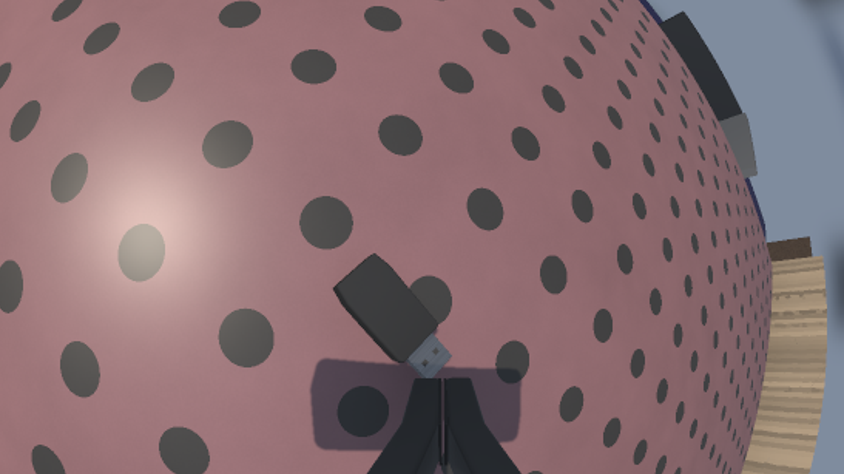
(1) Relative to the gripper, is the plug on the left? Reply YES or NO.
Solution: YES
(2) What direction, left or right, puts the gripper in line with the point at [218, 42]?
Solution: left
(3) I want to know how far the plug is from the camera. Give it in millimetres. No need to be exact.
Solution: 103 millimetres
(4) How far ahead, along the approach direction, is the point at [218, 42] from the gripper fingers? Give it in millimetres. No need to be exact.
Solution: 15 millimetres
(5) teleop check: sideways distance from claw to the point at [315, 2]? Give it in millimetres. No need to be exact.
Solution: 54 millimetres to the left
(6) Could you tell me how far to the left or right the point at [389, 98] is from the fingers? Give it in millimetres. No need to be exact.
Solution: 20 millimetres to the left
